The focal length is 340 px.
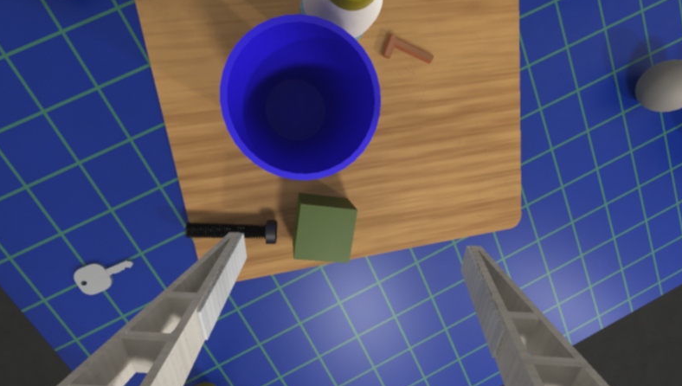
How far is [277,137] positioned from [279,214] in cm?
6.5

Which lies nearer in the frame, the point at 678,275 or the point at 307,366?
the point at 307,366

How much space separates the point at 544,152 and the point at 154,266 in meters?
0.34

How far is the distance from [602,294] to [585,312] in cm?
2.6

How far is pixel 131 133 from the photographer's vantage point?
250 mm

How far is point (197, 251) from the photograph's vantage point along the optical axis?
0.27 meters

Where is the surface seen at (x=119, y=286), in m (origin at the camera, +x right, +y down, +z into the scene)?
(-0.172, 0.072, 0.270)

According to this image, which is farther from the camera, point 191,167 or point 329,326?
point 329,326

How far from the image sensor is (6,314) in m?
0.89

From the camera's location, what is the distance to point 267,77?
0.708 feet

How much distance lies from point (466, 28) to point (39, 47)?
0.992 ft

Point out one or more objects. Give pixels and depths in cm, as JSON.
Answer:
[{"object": "block", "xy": [324, 228], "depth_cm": 24.3}, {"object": "cup", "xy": [300, 97], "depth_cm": 25.8}, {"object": "bolt", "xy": [225, 228], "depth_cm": 25.8}, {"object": "bottle", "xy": [344, 8], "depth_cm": 16.4}, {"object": "ball", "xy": [669, 85], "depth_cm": 27.3}, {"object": "hex key", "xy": [405, 48], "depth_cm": 26.1}]

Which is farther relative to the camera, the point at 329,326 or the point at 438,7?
the point at 329,326

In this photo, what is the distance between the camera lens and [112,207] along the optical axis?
25.8cm

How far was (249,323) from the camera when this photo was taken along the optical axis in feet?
0.96

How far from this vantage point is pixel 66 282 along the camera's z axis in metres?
0.26

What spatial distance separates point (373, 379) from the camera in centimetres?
32.4

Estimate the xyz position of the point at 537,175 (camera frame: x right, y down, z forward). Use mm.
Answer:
(179, -16, 310)
